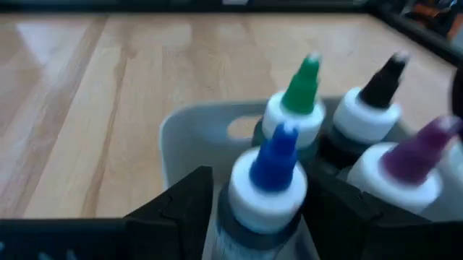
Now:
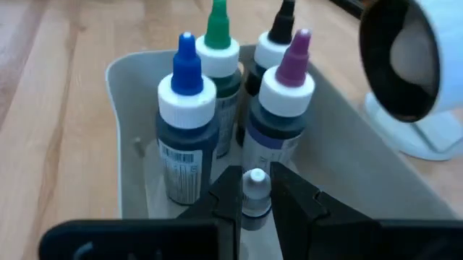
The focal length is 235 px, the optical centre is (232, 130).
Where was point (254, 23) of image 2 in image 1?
[306, 51]
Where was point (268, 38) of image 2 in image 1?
[359, 98]
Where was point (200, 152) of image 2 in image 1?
[273, 251]
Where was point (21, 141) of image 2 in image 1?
[63, 180]
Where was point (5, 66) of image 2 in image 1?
[59, 92]
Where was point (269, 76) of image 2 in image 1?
[376, 166]
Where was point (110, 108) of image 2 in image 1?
[154, 146]
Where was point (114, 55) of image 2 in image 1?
[161, 84]
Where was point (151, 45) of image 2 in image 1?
[198, 74]
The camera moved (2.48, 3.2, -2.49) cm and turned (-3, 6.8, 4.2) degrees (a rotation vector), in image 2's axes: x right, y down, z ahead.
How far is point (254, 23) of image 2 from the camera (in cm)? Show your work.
Match in image 1: (306, 51)
Lens distortion: small
With the camera's turn undone = (306, 51) rotated by (3, -6.8, -4.2) degrees = (271, 35)
Shift in x = 271 − 254 = 17 px
Pixels from centre = 271 − 232 = 39 px
Depth = (focal length × move right − pixels from centre × move ahead) / shift = (235 × 2.48 − 39 × (-2.49)) / 17 = (582.8 − (-97.11)) / 17 = 679.91 / 17 = 40.0 cm
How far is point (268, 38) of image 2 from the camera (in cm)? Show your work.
Match in image 1: (359, 98)
Lens distortion: small
With the camera's turn undone = (359, 98) rotated by (3, -6.8, -4.2) degrees = (323, 80)
Shift in x = 323 − 268 = 55 px
Pixels from centre = 323 − 232 = 91 px
Depth = (focal length × move right − pixels from centre × move ahead) / shift = (235 × 2.48 − 91 × (-2.49)) / 55 = (582.8 − (-226.59)) / 55 = 809.39 / 55 = 14.7 cm
